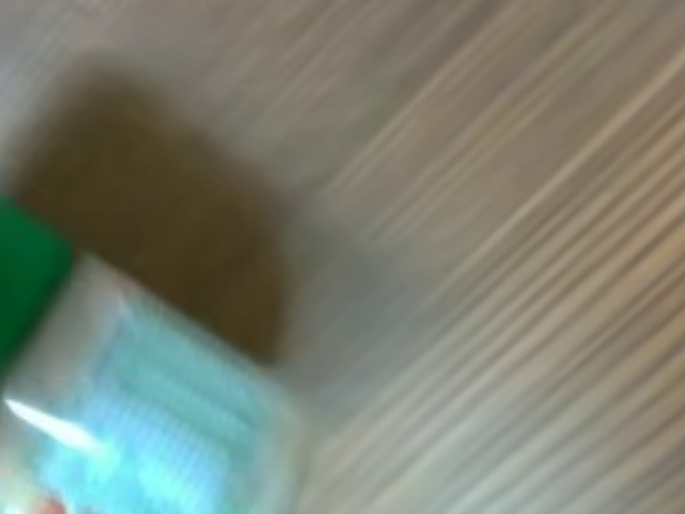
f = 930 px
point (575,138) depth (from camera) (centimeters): 20
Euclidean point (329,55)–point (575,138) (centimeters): 6
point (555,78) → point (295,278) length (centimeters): 7
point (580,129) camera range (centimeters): 20
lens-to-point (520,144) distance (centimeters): 20
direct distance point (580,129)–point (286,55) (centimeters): 6
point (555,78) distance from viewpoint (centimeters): 20
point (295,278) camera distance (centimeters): 22
